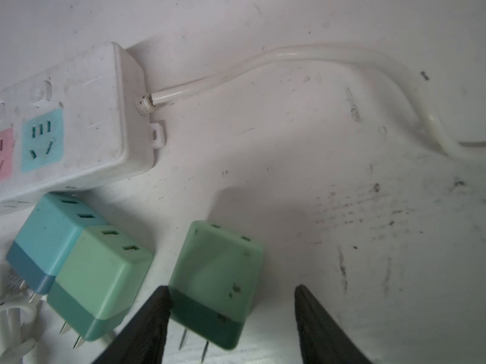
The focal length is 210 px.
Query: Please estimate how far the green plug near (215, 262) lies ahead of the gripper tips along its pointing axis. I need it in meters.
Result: Roughly 0.012 meters.
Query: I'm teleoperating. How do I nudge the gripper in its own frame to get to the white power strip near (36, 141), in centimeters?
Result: You'd move 12.4 centimeters to the left, 4.8 centimeters up and 6.7 centimeters forward.
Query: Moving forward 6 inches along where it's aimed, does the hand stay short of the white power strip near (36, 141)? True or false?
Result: False
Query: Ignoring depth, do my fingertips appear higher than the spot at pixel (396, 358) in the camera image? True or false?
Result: True.
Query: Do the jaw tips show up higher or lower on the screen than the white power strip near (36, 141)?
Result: In the image, the jaw tips appear lower than the white power strip near (36, 141).
